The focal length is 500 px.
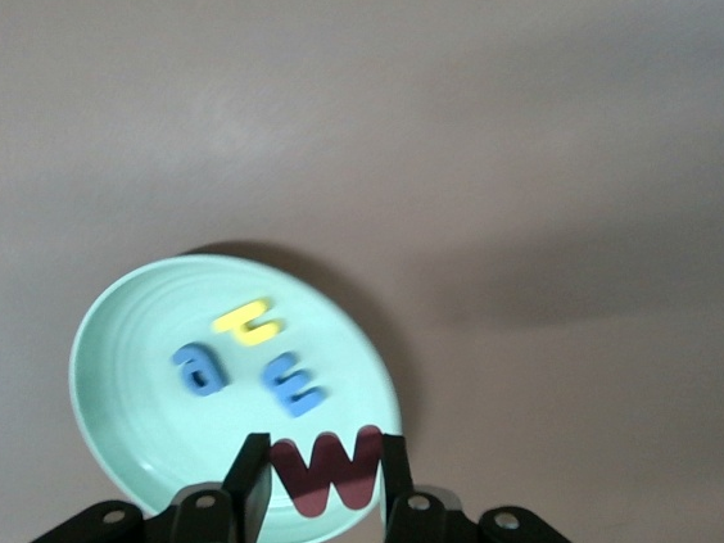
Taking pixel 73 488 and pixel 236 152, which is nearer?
pixel 236 152

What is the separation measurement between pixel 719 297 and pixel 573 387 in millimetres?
84

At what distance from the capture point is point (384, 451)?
0.145 metres

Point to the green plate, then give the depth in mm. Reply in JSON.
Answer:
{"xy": [114, 361], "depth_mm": 302}

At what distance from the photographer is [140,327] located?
29.6 centimetres

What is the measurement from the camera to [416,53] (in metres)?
0.235

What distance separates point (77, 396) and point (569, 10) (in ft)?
1.093

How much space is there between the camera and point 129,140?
0.268m

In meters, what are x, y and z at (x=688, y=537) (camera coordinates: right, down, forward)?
(0.196, 0.160, 0.293)

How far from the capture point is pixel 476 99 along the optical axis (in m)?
0.237

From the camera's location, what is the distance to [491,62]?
231 millimetres

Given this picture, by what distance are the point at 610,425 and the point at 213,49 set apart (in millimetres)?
292

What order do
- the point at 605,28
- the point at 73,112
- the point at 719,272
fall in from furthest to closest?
the point at 73,112 > the point at 719,272 > the point at 605,28

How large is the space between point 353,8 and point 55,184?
19.3 cm

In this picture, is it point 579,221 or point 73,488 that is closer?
point 579,221

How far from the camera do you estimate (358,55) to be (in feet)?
0.783

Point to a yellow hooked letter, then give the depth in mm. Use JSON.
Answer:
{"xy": [247, 317], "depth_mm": 278}

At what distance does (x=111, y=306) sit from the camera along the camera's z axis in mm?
280

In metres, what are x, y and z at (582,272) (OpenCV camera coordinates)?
(0.112, 0.001, 0.254)
